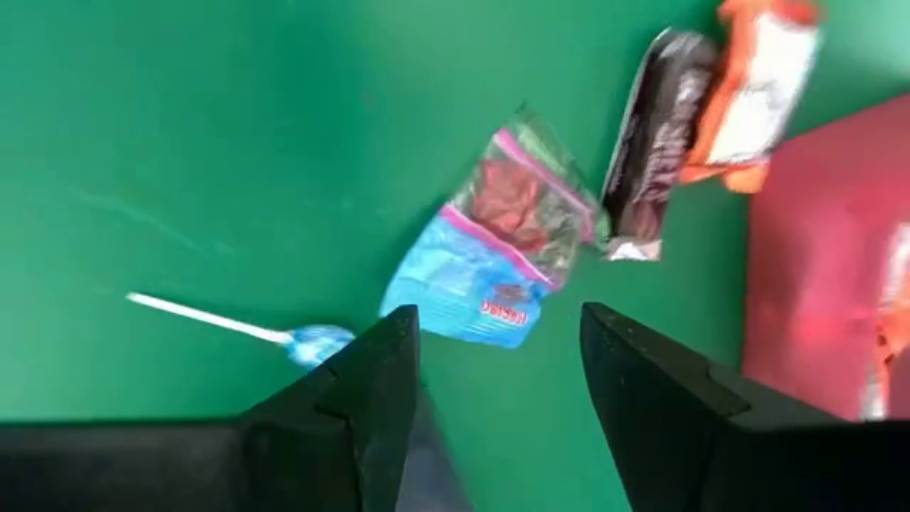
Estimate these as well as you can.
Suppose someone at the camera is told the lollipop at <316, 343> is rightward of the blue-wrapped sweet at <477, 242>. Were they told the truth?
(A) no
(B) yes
A
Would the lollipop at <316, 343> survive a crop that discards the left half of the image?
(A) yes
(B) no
B
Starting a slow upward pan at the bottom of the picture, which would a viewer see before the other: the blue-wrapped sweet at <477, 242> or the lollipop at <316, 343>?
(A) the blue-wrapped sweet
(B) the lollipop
B
